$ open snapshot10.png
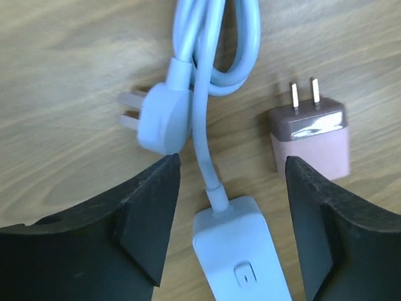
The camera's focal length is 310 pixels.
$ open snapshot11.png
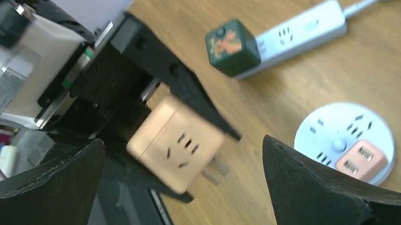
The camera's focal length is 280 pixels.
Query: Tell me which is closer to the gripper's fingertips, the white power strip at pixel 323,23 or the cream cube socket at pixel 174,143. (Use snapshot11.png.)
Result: The cream cube socket.
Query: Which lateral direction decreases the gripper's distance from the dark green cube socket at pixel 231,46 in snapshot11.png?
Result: Right.
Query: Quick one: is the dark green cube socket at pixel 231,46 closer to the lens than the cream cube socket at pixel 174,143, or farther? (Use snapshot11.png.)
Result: Farther.
